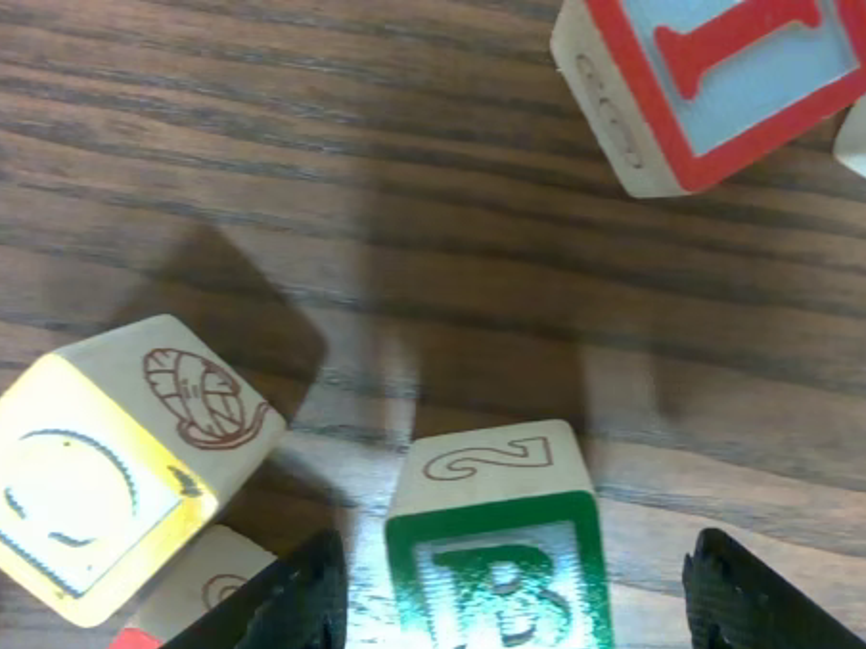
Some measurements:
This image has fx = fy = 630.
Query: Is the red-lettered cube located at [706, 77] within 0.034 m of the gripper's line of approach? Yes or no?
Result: no
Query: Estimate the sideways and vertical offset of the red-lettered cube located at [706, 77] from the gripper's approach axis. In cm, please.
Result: Shift 2.4 cm to the right and 6.8 cm up.
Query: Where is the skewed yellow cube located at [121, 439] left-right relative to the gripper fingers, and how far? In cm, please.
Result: Just about 5.0 cm to the left.
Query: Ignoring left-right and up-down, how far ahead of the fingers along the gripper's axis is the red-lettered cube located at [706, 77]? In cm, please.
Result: Something like 1.0 cm.
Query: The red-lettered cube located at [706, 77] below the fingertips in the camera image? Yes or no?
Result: No.
